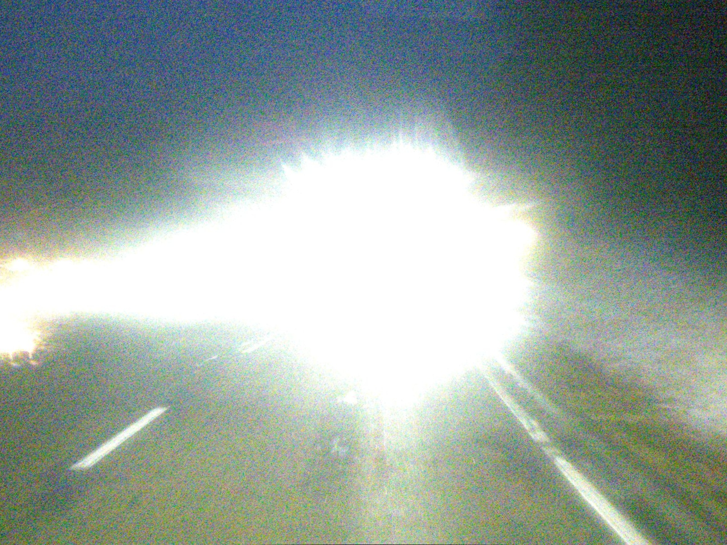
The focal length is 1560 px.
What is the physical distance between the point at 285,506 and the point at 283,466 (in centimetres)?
178

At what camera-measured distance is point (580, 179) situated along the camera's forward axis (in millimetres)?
61655

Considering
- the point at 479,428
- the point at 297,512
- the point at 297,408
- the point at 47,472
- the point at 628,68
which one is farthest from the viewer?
the point at 628,68

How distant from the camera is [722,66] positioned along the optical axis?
28456 millimetres

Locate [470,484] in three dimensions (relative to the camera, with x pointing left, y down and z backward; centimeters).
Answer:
(-70, 138, -1022)

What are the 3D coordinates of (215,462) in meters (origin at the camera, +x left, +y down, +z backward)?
(1.05, 1.34, -11.10)

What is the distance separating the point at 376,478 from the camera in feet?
34.0

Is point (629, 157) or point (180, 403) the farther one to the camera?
point (629, 157)

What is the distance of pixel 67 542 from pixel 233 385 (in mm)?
9187

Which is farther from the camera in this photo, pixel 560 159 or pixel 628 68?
pixel 560 159

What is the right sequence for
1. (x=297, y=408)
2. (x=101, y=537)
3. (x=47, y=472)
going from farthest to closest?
(x=297, y=408), (x=47, y=472), (x=101, y=537)

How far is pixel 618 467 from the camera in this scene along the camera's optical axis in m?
10.7

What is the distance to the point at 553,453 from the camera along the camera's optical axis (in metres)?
11.9

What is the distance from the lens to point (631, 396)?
587 inches

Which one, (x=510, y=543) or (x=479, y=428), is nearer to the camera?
(x=510, y=543)

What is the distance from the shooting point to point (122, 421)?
44.3 ft

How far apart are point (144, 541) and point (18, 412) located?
6.36 meters

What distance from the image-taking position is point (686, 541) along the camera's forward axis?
28.1ft

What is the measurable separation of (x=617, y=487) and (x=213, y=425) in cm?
442

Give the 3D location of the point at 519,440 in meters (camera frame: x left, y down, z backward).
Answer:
(-1.30, 1.39, -12.94)

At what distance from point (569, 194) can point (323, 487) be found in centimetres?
5247

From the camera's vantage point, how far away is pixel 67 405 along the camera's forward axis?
1480 cm

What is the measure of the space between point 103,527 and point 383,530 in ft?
4.99
